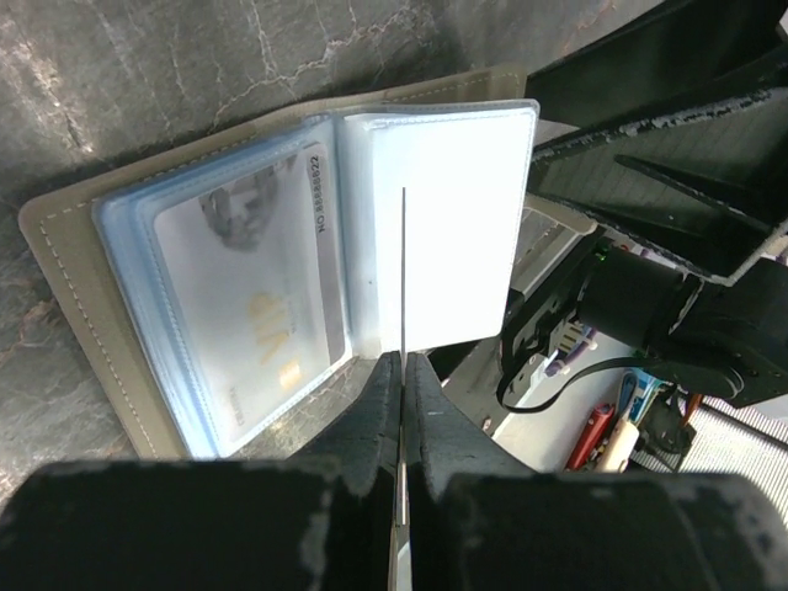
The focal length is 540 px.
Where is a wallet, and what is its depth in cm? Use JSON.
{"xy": [288, 302], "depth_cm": 16.6}
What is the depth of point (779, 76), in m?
0.135
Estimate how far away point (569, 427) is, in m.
0.603
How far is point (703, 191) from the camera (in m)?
0.163
